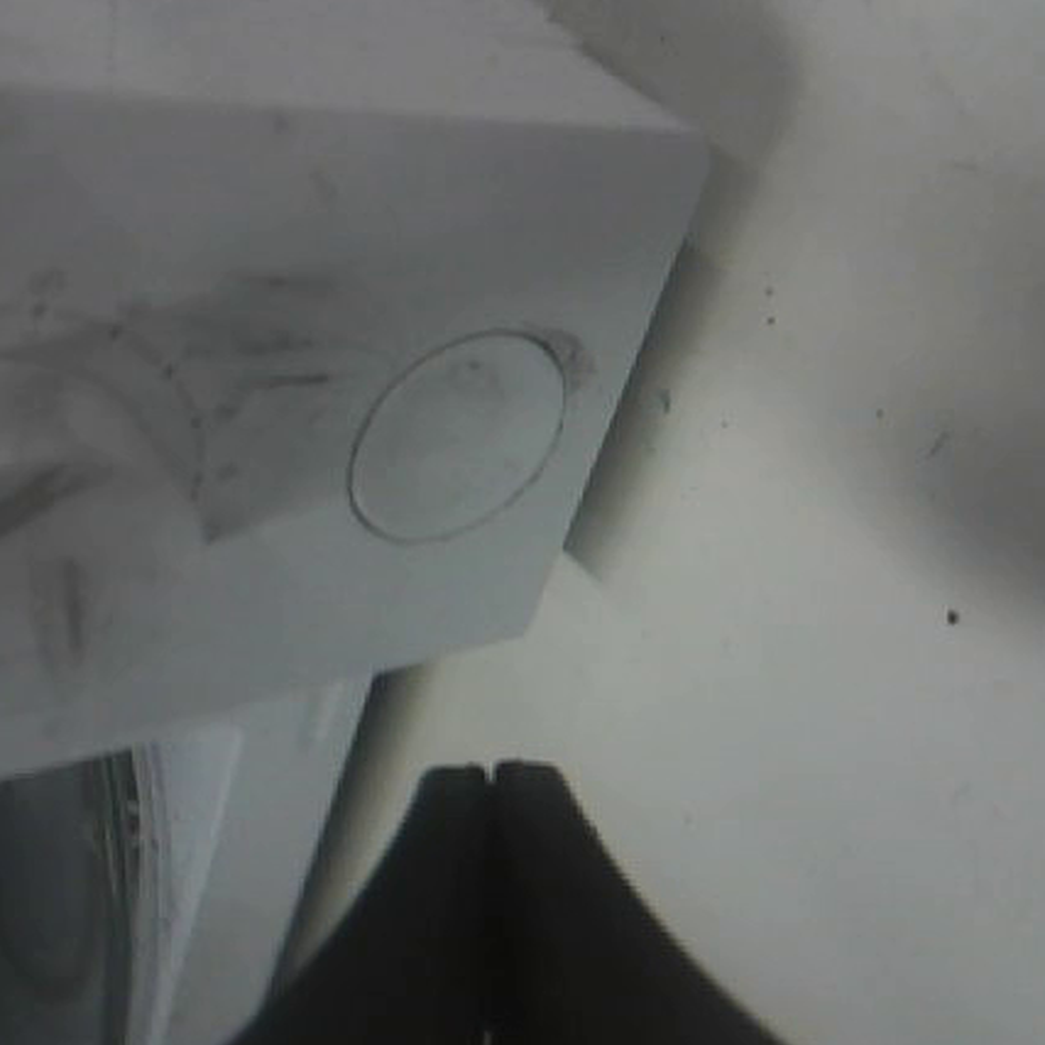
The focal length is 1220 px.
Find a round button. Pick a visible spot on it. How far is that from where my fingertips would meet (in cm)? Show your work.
Where the fingertips would meet: at (486, 854), depth ≈ 12.0 cm
Round button: at (461, 436), depth ≈ 16.8 cm
Forward = object depth − fingertip depth = 16.8 − 12.0 = 4.8 cm
Right of the fingertips ≈ -0.3 cm
Down from the fingertips ≈ -4.5 cm
Straight-line distance = √(forward² + right² + down²) = √(4.8² + (-0.3)² + (-4.5)²) = 6.6 cm
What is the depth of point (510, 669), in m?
0.247
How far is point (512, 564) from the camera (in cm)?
19.6
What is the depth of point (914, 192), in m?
0.160
